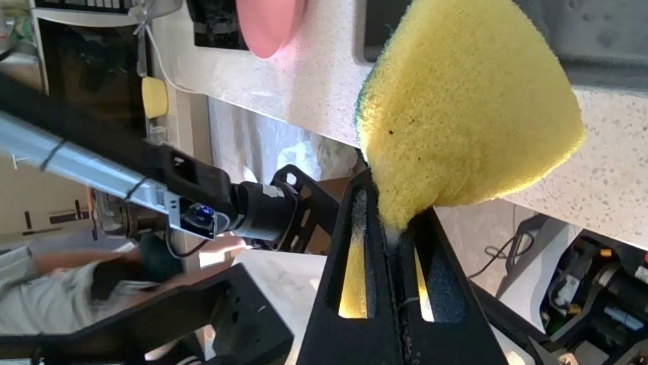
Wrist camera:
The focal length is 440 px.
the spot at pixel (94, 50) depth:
51.5in
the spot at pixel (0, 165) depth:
126.4in
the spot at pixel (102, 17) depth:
50.2in
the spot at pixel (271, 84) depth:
29.0in
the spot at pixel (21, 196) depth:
130.6in
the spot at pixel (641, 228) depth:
11.2in
